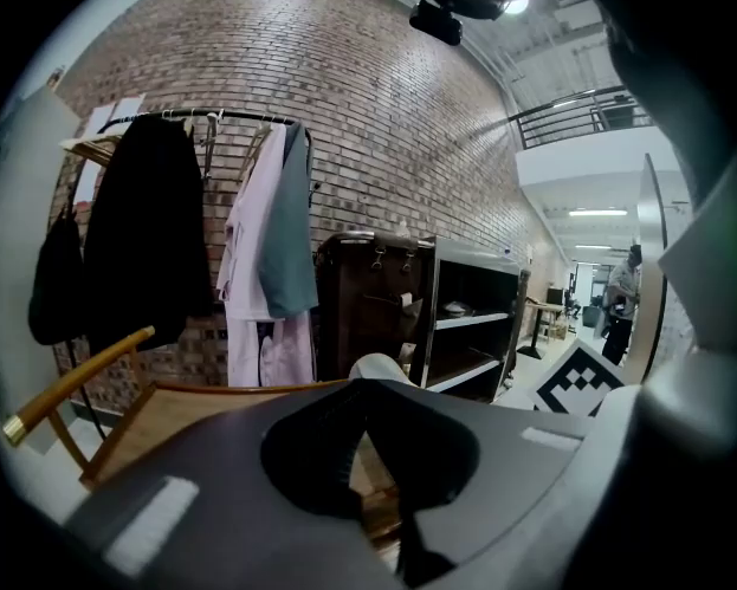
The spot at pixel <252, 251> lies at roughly 32.5 cm from the camera.
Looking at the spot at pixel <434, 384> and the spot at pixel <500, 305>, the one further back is the spot at pixel <500, 305>.
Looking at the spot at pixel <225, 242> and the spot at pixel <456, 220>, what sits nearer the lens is the spot at pixel <225, 242>.
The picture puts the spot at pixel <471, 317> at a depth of 75.2 cm.
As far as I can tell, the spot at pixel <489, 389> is 101.5 cm from the camera.
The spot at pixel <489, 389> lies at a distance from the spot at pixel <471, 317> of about 70.8 cm.
